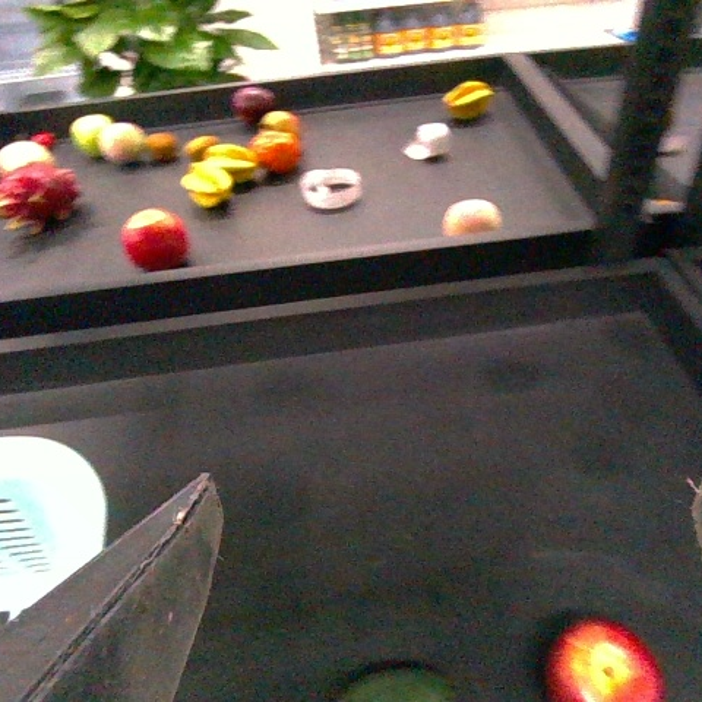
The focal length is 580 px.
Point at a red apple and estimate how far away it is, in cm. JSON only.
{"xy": [601, 666], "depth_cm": 39.8}
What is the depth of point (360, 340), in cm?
72.8
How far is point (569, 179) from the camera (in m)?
0.99
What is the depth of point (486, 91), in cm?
116.9
